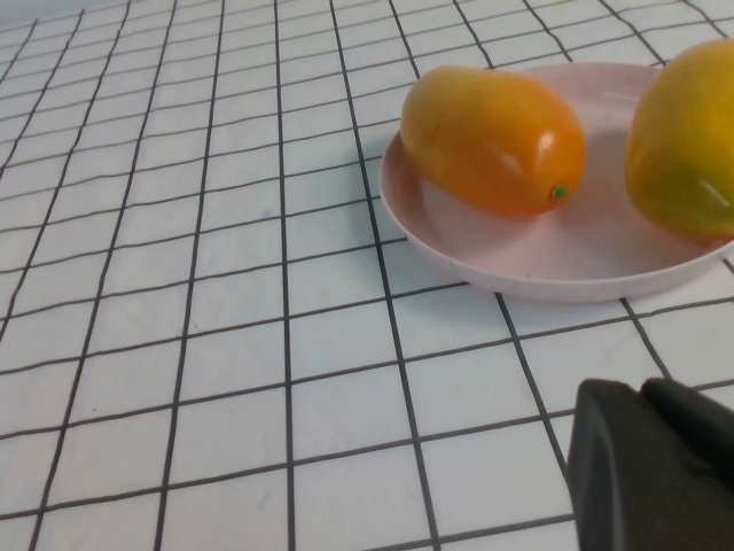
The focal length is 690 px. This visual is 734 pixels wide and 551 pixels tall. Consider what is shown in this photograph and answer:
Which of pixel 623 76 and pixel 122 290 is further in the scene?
pixel 623 76

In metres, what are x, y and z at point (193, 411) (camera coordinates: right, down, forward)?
(-0.068, 0.051, 0.281)

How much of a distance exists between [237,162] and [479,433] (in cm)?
24.1

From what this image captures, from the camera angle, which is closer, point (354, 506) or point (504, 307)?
point (354, 506)

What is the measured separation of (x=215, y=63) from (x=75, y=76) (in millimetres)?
122

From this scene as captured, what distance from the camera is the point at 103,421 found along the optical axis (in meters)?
0.286

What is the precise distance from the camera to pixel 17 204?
0.427m

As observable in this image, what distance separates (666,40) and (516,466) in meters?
0.322

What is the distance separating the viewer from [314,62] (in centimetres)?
50.2

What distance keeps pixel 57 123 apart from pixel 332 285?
297 millimetres

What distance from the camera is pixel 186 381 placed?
294mm

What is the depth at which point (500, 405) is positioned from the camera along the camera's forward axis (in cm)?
25.7

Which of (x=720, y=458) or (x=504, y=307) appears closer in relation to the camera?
(x=720, y=458)

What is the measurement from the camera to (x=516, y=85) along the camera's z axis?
0.307 m

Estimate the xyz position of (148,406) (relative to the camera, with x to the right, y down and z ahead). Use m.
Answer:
(-0.088, 0.050, 0.288)

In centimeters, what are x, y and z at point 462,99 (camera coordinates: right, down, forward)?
(4.5, -8.4, 31.4)

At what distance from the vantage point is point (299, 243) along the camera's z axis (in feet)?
1.144

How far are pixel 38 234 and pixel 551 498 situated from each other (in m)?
0.316

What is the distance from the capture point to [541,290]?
0.912 feet

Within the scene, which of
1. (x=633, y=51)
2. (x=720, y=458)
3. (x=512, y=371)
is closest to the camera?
(x=720, y=458)

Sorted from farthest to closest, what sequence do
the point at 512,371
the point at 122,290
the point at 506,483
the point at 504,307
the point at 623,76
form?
the point at 623,76
the point at 122,290
the point at 504,307
the point at 512,371
the point at 506,483

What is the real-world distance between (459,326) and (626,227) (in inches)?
3.60

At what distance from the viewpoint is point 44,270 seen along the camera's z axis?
37.2 centimetres
